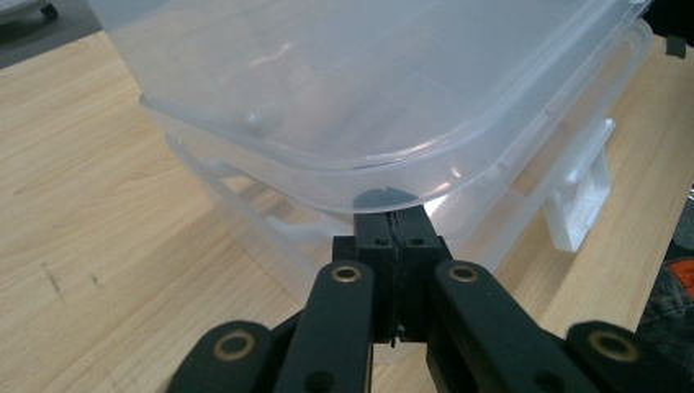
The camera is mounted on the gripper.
- the surface at 655,92 z-depth: 0.38 metres
- the surface at 36,102 vs the surface at 269,256 depth delta: 0.10 metres
- the surface at 252,308 distance to camera: 0.24 metres
- measured depth of the surface at 287,311: 0.24 metres
